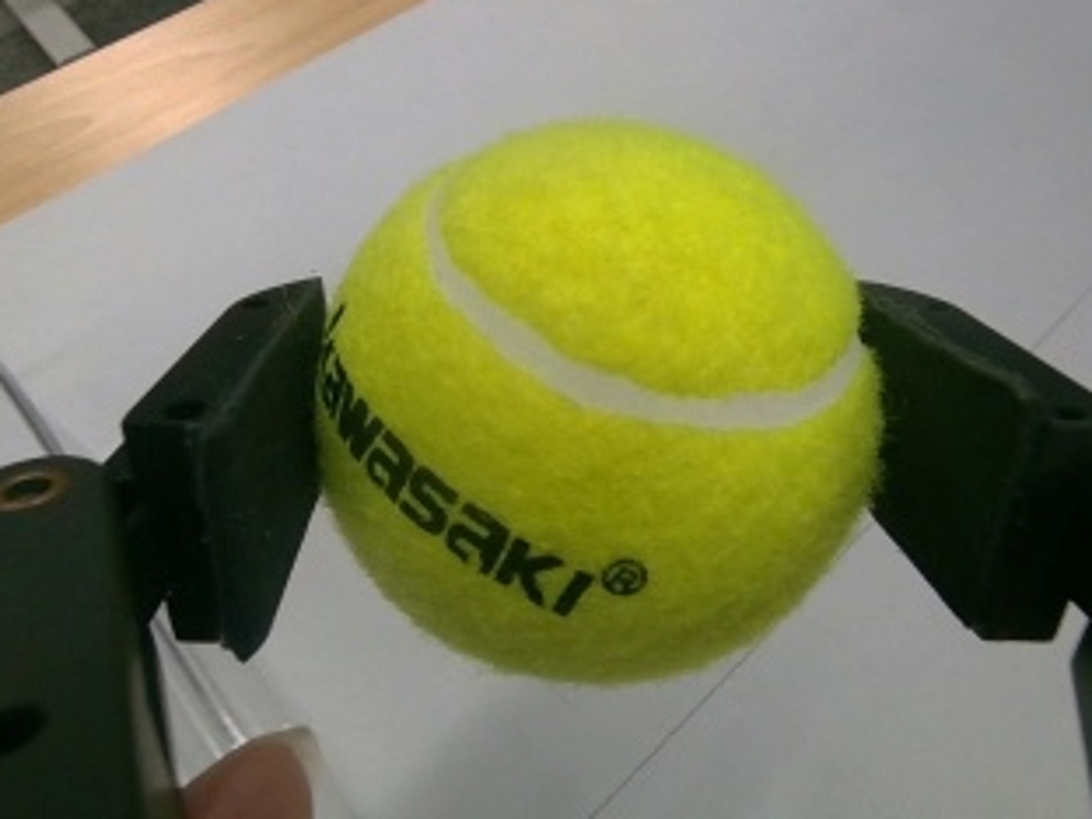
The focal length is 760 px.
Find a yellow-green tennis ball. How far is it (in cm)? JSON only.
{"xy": [600, 400], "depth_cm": 7.9}
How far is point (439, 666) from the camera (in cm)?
21.8
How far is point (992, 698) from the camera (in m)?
0.220
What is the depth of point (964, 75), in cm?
34.9
